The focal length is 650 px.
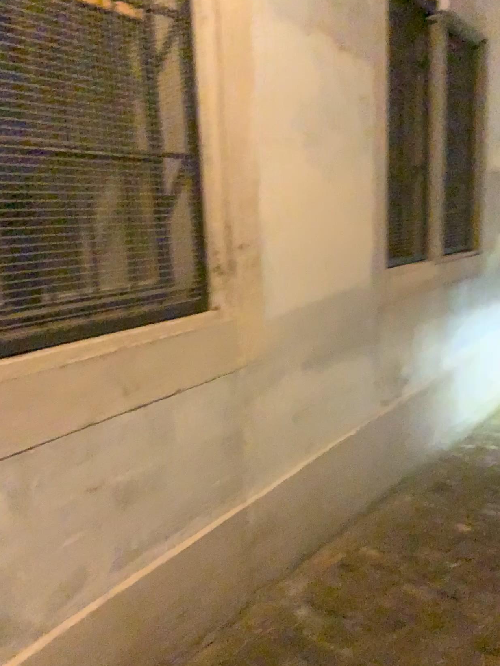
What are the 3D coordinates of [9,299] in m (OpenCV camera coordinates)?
(-0.55, -0.07, 1.50)

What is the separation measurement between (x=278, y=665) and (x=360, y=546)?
83 centimetres

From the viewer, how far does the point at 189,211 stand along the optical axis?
6.27 feet

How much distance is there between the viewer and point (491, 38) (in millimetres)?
4316

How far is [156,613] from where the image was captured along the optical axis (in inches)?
68.6

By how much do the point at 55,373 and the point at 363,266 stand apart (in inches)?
68.5

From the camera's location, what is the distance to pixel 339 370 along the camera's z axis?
8.81 ft

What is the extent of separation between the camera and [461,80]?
4.09 meters

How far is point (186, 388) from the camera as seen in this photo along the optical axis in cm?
182

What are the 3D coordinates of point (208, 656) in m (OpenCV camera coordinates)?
(-0.12, 0.94, 1.88)

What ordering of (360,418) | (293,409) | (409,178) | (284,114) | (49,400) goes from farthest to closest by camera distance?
(409,178) → (360,418) → (293,409) → (284,114) → (49,400)

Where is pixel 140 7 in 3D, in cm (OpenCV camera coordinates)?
(-29, -87, 176)

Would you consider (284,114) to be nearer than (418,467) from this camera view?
Yes

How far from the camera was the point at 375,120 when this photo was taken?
9.37 ft

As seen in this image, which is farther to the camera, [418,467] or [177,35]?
[418,467]

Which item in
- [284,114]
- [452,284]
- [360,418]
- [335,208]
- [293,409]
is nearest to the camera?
[284,114]

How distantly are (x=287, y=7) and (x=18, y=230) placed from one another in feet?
4.11

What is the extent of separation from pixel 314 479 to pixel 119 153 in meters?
1.47

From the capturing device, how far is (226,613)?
205 centimetres

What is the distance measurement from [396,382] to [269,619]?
1.54 meters

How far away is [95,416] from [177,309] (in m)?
0.47

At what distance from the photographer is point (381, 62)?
289 centimetres
